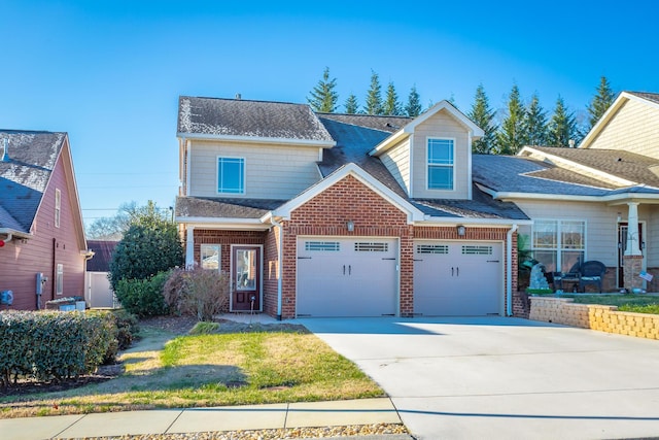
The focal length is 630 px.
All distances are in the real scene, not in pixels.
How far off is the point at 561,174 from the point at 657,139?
4.81 m

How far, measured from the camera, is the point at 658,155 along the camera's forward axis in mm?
23016

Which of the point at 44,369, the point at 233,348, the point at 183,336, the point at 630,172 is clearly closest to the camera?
the point at 44,369

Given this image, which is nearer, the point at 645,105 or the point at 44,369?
the point at 44,369

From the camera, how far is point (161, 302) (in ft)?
57.1

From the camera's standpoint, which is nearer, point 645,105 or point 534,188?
point 534,188

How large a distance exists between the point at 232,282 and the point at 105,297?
56.3ft

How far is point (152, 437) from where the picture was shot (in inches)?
240

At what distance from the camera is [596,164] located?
858 inches

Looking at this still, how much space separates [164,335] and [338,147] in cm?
988

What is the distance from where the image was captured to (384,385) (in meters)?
7.96

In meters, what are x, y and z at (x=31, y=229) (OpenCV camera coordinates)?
(-8.54, 0.27, 18.09)

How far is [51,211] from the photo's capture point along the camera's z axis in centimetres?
2233

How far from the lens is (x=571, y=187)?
768 inches

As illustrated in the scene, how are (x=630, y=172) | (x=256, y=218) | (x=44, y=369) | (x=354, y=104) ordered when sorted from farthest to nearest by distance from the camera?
(x=354, y=104)
(x=630, y=172)
(x=256, y=218)
(x=44, y=369)

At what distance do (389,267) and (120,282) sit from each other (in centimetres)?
786

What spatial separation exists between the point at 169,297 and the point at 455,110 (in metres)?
9.68

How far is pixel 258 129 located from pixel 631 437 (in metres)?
15.9

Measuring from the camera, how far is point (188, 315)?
16.5 metres

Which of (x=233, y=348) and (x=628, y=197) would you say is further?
(x=628, y=197)

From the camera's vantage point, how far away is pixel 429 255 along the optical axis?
1733 cm

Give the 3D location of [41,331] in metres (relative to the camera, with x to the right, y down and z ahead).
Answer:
(-4.05, 1.56, 8.88)

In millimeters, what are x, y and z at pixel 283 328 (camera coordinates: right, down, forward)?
(-976, 2302, 13445)
